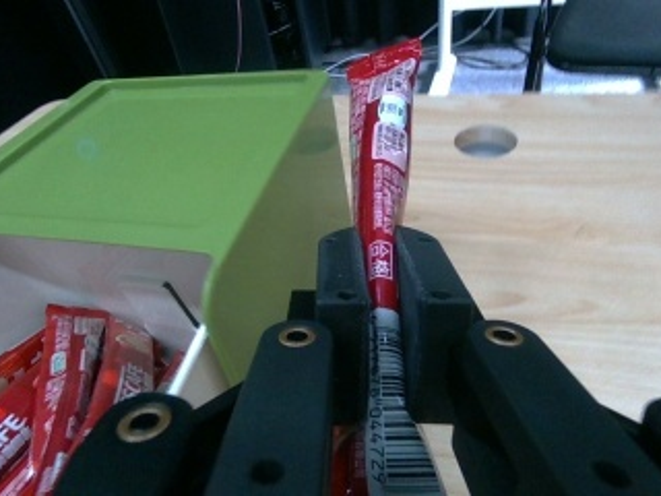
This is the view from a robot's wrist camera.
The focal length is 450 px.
pixel column 583, row 168 camera distance (mm): 326
front-most of pixel column 87, row 73, pixel column 606, row 108: pixel column 606, row 108
nearest pick (pixel column 269, row 56, pixel column 91, row 399): pixel column 91, row 399
line length pixel column 583, row 168 to pixel column 205, row 104 (mm): 270
camera depth of pixel column 459, row 172 (mm): 346
pixel column 205, row 104 camera distance (mm): 208
3D dist pixel column 91, row 399 to pixel column 459, row 172 (mm): 285
